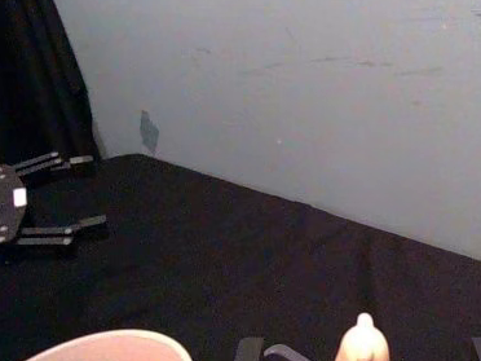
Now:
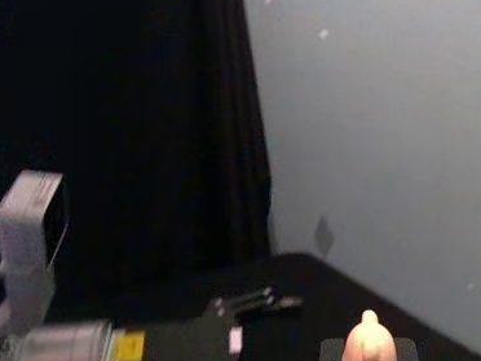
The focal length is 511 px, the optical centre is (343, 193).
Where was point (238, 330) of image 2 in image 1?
[23, 189]
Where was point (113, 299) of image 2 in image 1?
out of view
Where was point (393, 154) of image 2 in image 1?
[191, 26]
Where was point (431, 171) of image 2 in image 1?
[226, 35]
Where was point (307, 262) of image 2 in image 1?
[135, 160]
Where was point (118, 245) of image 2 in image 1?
out of view
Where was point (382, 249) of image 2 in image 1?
[200, 128]
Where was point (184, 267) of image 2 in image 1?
hidden
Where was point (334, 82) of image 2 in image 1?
out of view
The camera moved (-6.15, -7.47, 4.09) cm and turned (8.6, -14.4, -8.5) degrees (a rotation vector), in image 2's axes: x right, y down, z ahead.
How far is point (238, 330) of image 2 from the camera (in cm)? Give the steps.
In image 1: (23, 189)
Lens distortion: small
Corrected for the turn = (23, 189) rotated by (-8.6, 14.4, 8.5) degrees = (178, 229)
Shift in y = 229 - 330 = -101 px
Pixels from centre = 229 - 193 = 36 px
Depth = (focal length * move down - pixels from centre * move ahead) / shift = (511 * (-7.47) - 36 * 4.09) / (-101) = (-3817.17 - 147.24) / (-101) = -3964.41 / (-101) = 39.3 cm
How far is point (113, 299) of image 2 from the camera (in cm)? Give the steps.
In image 1: out of view, so can't triangulate
Depth by eye: about 78.3 cm
